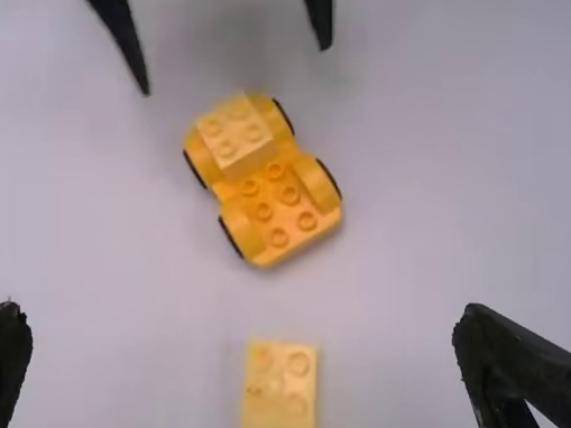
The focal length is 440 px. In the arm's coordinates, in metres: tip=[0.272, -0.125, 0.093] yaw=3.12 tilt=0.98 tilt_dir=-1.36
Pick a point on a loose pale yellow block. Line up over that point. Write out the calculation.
Loose pale yellow block: pixel (279, 390)
Spot straight below the gripper: (329, 367)
Gap right in the picture ≈ -0.021 m
Gap up in the picture ≈ -0.009 m
Picture right, in the arm's axes = (cos(yaw), sin(yaw)) = (cos(3.12), sin(3.12)) = (-1.000, 0.022)
Picture up, in the arm's axes = (-sin(yaw), cos(yaw)) = (-0.022, -1.000)
Move = gap right × picture right + gap up × picture up = -0.021 × (-1.000, 0.022) + (-0.009) × (-0.022, -1.000) = (0.021, 0.009) m
Target = tip + move = (0.272, -0.125) + (0.021, 0.009) = (0.293, -0.116) m
Distance to move = √(0.021² + 0.009²) = 0.023 m
Lined up to begin with (within 0.02 m)? 0.023 ≥ 0.02, so no
